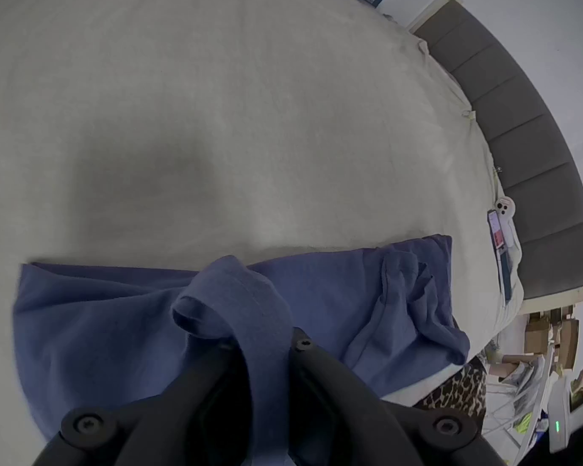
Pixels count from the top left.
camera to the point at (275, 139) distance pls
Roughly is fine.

22 centimeters

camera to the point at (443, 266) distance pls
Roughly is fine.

27 centimeters

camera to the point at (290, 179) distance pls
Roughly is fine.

21 centimeters

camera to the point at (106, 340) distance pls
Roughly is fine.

10 centimeters

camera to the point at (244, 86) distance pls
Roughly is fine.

21 centimeters

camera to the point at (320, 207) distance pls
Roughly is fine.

22 centimeters

